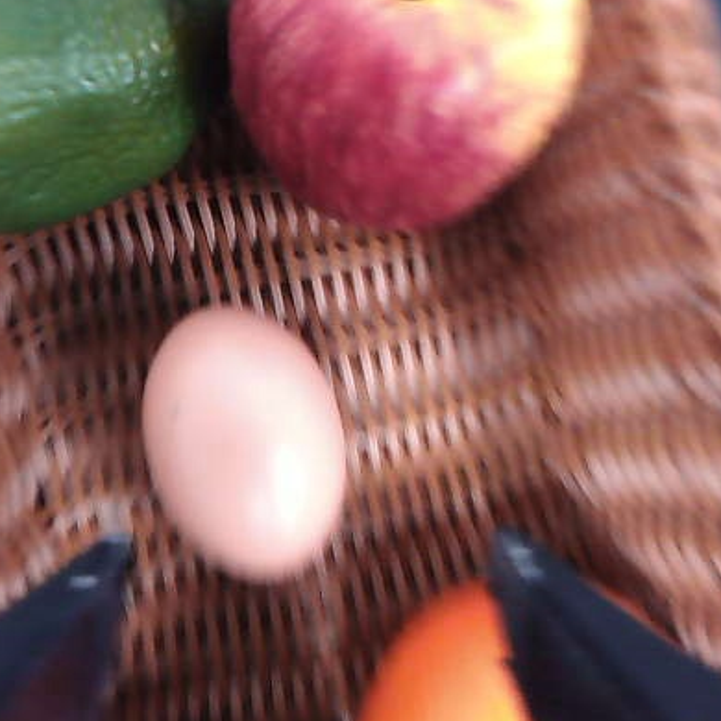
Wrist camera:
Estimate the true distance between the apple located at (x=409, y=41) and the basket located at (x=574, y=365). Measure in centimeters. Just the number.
9.4
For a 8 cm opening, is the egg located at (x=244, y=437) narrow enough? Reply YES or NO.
YES
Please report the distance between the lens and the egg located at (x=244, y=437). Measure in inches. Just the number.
6.9
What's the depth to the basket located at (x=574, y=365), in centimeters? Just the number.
20.4
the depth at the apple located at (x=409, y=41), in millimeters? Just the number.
145
